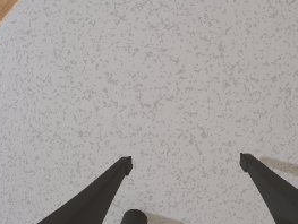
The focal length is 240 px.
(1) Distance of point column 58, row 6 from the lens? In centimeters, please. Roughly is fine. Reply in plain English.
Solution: Approximately 27 cm.
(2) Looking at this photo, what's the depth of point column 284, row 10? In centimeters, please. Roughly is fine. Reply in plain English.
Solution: I'd estimate 24 cm.
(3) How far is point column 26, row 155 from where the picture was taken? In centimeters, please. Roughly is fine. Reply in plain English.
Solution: Looks like 30 cm.
